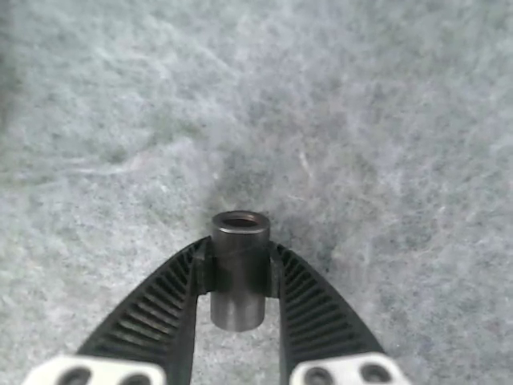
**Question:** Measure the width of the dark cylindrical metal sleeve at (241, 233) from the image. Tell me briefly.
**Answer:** About 16 millimetres, judging by the image.

